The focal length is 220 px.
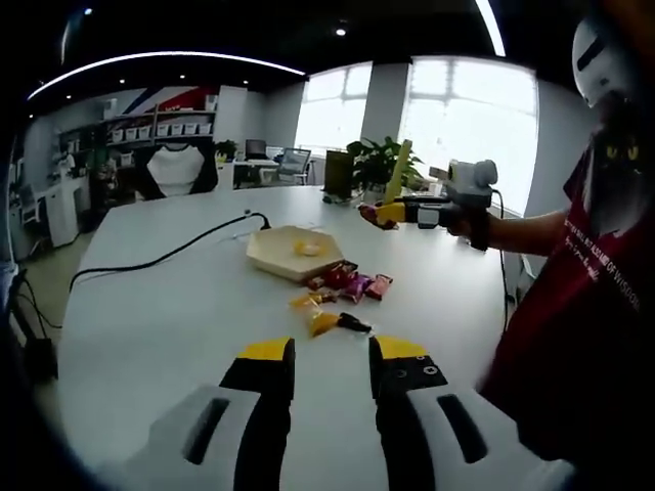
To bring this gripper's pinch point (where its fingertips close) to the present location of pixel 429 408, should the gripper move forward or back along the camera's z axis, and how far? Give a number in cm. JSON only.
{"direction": "back", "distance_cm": 8.1}

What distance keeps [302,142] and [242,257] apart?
3878mm

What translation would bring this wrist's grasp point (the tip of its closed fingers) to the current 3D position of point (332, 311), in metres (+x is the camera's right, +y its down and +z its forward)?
(0.000, 0.056, 0.201)

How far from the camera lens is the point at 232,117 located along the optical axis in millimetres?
3789

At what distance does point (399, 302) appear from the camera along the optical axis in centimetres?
37.1

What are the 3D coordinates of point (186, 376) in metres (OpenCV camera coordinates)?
(-0.164, 0.150, 0.163)

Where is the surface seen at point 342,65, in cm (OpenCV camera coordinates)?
(14.4, -294.6, 268.4)

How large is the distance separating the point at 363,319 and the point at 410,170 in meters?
0.851

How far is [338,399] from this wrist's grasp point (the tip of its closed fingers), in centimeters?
13.4

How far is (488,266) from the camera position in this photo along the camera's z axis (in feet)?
1.962

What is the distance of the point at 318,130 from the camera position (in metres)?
3.413

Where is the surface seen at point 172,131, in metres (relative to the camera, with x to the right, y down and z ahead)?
(-3.251, -2.252, 2.985)

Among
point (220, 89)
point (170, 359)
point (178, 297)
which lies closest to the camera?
point (170, 359)

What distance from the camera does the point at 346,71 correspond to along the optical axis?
272.2cm

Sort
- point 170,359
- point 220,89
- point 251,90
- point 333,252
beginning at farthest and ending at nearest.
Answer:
point 251,90 → point 220,89 → point 333,252 → point 170,359

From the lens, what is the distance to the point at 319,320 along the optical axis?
0.924 ft

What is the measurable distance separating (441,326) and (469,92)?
8.723 ft

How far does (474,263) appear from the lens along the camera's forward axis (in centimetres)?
60.1

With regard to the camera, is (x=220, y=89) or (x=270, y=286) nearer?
(x=270, y=286)

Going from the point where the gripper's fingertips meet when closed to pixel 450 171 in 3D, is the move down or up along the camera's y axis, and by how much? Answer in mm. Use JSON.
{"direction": "up", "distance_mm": 161}

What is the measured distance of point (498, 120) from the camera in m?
1.510

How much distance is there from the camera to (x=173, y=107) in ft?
9.384

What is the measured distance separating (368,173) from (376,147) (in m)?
0.146

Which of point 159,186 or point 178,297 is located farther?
point 159,186

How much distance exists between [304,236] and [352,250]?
0.418 ft

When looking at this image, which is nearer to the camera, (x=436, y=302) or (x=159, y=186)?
(x=436, y=302)

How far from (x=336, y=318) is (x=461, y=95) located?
2.731 m
